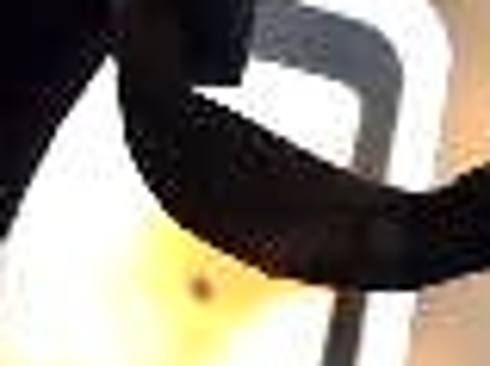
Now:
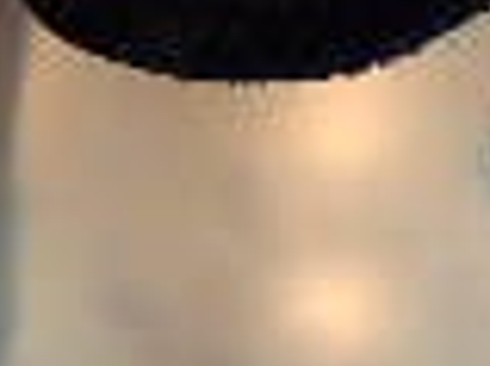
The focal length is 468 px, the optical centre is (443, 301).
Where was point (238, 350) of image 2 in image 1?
out of view
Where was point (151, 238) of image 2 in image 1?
out of view
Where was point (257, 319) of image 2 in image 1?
out of view
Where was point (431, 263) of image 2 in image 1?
out of view
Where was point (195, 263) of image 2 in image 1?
out of view
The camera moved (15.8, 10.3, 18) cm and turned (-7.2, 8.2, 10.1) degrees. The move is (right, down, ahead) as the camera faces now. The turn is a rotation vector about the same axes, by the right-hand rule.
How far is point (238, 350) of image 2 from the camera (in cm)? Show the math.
In image 1: out of view, so can't triangulate
Estimated depth ≈ 25.3 cm
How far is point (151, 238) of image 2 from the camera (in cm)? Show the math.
In image 1: out of view, so can't triangulate
Estimated depth ≈ 22.7 cm
